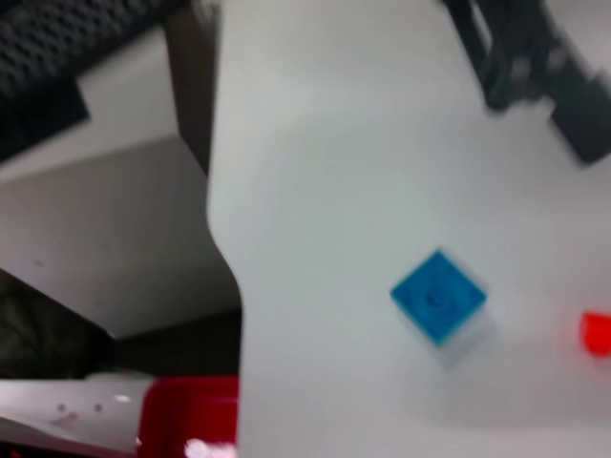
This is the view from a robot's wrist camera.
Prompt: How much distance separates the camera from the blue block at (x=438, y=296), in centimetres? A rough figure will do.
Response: Somewhere near 27 centimetres.

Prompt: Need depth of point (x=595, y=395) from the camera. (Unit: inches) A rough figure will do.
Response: Its depth is about 10 inches.

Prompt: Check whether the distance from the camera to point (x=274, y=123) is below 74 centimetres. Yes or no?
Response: yes

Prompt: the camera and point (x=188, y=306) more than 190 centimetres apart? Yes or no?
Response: no

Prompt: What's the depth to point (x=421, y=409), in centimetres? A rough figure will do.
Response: 26 centimetres or so.

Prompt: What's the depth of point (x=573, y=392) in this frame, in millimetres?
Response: Estimated at 255 millimetres.

